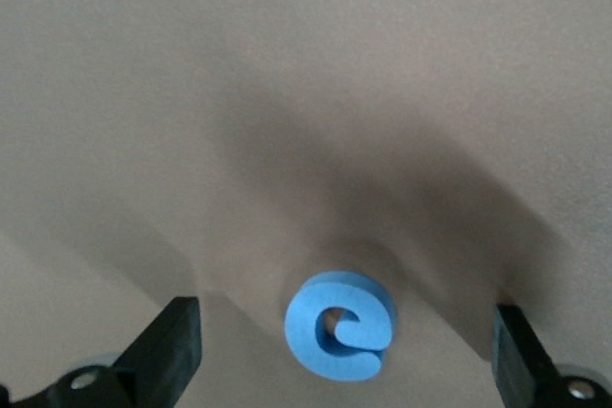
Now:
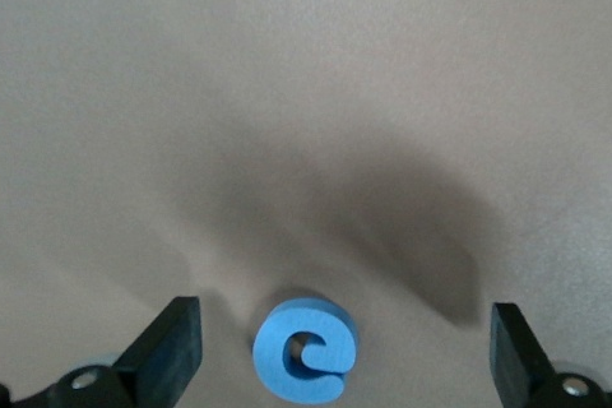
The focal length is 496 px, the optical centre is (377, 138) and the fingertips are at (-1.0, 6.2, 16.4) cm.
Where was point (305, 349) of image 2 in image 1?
[338, 325]
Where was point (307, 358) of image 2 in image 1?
[341, 335]
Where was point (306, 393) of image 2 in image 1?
[342, 370]
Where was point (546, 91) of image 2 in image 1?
[606, 31]
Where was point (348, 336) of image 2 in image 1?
[383, 312]
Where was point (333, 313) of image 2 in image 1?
[366, 288]
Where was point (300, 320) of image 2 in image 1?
[331, 296]
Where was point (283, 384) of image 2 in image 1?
[317, 360]
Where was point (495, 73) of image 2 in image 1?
[542, 13]
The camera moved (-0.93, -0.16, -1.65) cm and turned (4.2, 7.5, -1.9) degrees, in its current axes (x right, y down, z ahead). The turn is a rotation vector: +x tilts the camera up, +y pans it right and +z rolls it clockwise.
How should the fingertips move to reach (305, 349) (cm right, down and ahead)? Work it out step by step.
In image 1: (338, 325)
Lens distortion: small
With the camera's turn undone = (338, 325) rotated by (-4.2, -7.5, 1.9) degrees = (262, 370)
Parallax in x = 262 - 305 = -43 px
Pixels from centre = 262 - 377 = -115 px
Depth = (focal length * move right - pixels from centre * move ahead) / parallax = (496 * (-0.93) - (-115) * (-1.65)) / (-43) = (-461.28 - 189.75) / (-43) = -651.03 / (-43) = 15.1 cm
Right of the camera = (x - centre x) * depth / focal length = (305 - 377) * 15.1 / 496 = -2.2 cm
Down from the camera = (y - centre y) * depth / focal length = (349 - 138) * 15.1 / 496 = 6.4 cm
From the fingertips = (right, down, depth) - fingertips = (-2.2, 6.4, 15.1) - (-1.0, 6.2, 16.4) = (-1.2, 0.2, -1.3) cm
Between the fingers? yes
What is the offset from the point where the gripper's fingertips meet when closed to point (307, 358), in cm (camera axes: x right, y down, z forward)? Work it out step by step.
In image 1: (341, 335)
Lens distortion: small
With the camera's turn undone = (341, 335) rotated by (-4.2, -7.5, 1.9) degrees = (265, 380)
Parallax in x = 265 - 307 = -42 px
Pixels from centre = 265 - 377 = -112 px
Depth = (focal length * move right - pixels from centre * move ahead) / parallax = (496 * (-0.93) - (-112) * (-1.65)) / (-42) = (-461.28 - 184.8) / (-42) = -646.08 / (-42) = 15.4 cm
Right of the camera = (x - centre x) * depth / focal length = (307 - 377) * 15.4 / 496 = -2.2 cm
Down from the camera = (y - centre y) * depth / focal length = (358 - 138) * 15.4 / 496 = 6.8 cm
From the fingertips = (right, down, depth) - fingertips = (-2.2, 6.8, 15.4) - (-1.0, 6.2, 16.4) = (-1.2, 0.6, -1.0) cm
Between the fingers? yes
